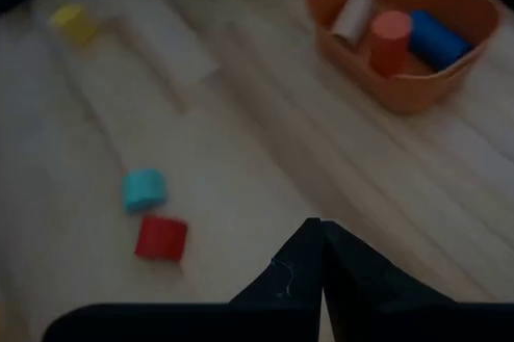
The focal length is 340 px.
If a scanner swept across the photo starting from its left edge, which would it reach first, the red cube near (161, 238) or the yellow cube near (72, 21)?
the yellow cube
To check whether a tray fits between them, you run a ruler from the red cube near (161, 238) toward the yellow cube near (72, 21). Which way in the picture does it point, right or left?
left
Going by the picture, should the light blue cube near (146, 194) be shifted left or right to make it less off-centre?
right
If the two objects were actually the same size, which would look bigger in the image, the yellow cube near (72, 21) or the red cube near (161, 238)?
the red cube
